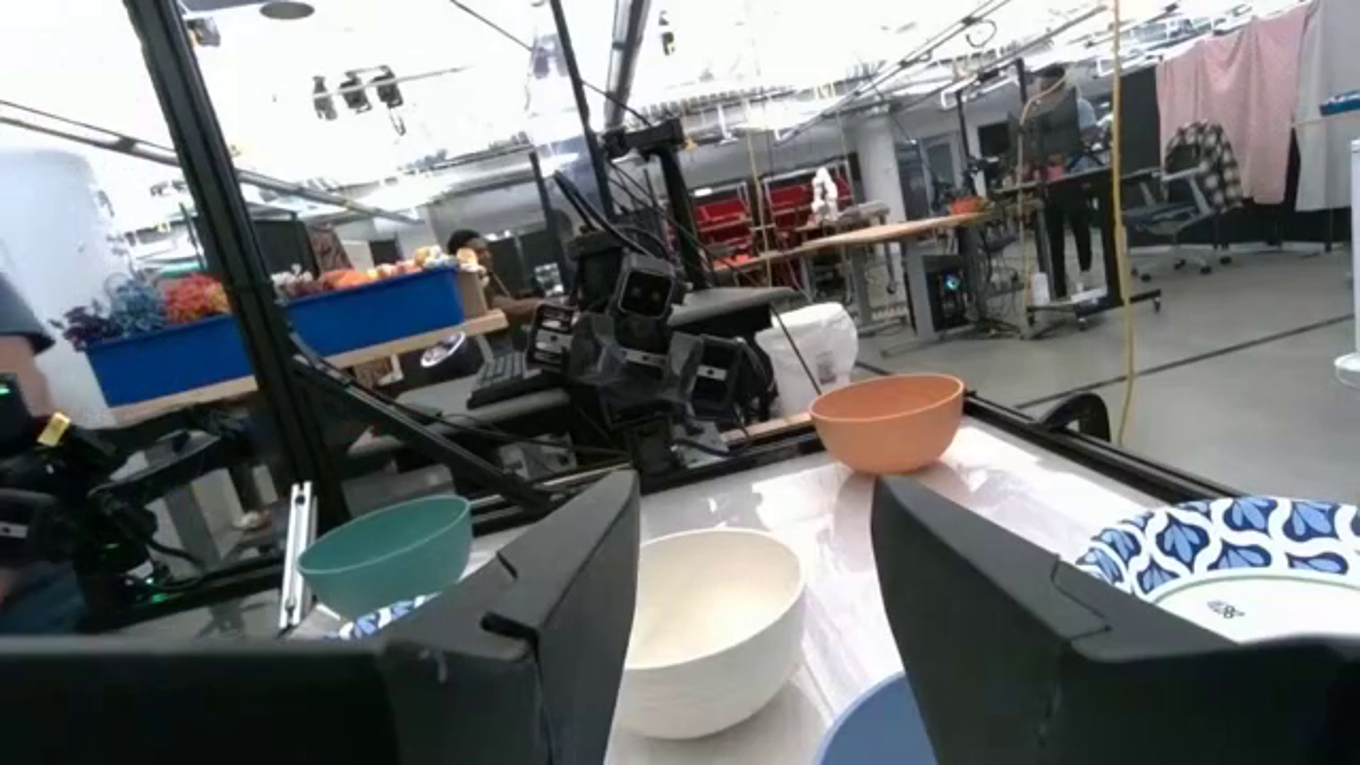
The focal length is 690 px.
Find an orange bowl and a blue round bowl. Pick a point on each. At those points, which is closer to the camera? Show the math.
Orange bowl: pixel (885, 421), depth ≈ 60.8 cm
Blue round bowl: pixel (880, 721), depth ≈ 28.7 cm
Comparison: 28.7 < 60.8
Closer to the camera: blue round bowl
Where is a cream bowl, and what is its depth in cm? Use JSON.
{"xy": [691, 634], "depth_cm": 43.5}
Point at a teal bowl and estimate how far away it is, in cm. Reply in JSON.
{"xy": [385, 574], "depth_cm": 49.7}
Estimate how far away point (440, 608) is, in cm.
6.4
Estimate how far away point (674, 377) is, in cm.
65.0
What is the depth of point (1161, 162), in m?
4.13
